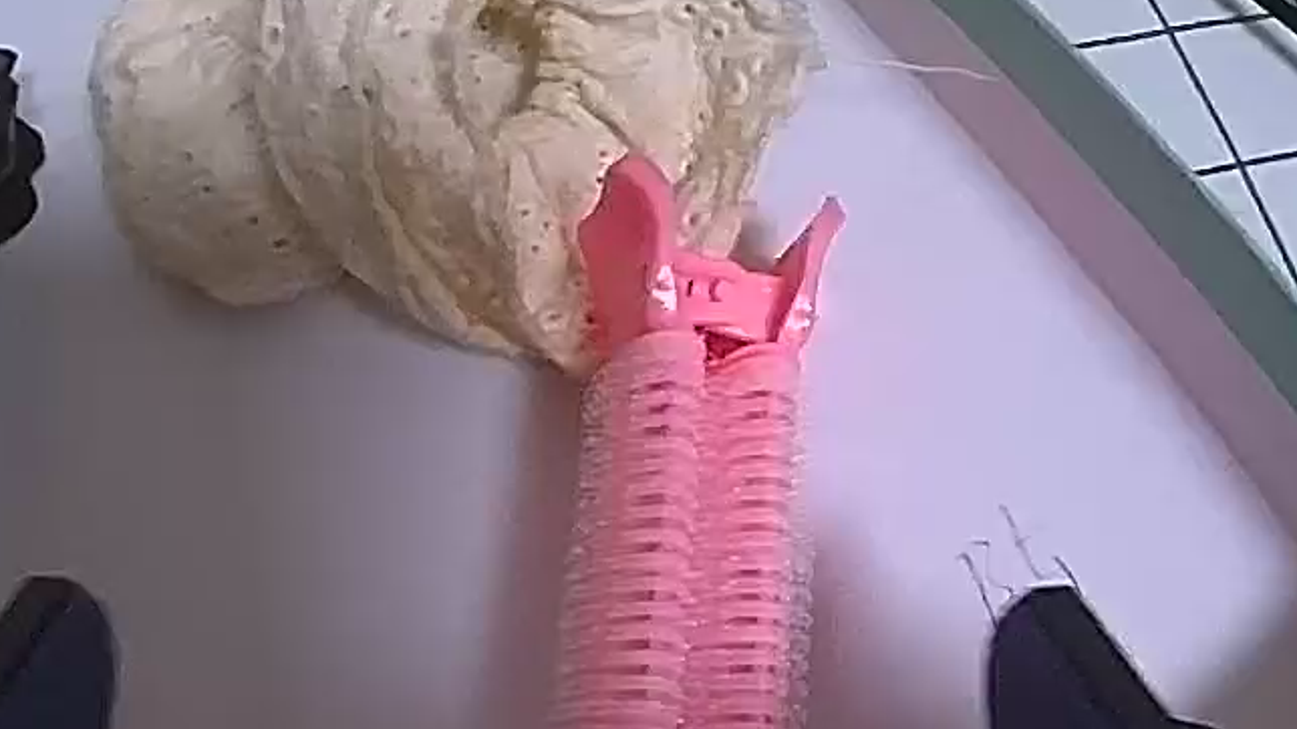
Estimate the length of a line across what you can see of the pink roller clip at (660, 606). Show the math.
True span: about 2.7 cm
Endpoints: (564, 599), (803, 618)
Span in the image = sqrt((803 - 564)^2 + (618 - 599)^2) = 240 px
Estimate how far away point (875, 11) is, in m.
0.20
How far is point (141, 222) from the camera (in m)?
0.19
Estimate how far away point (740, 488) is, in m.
0.14
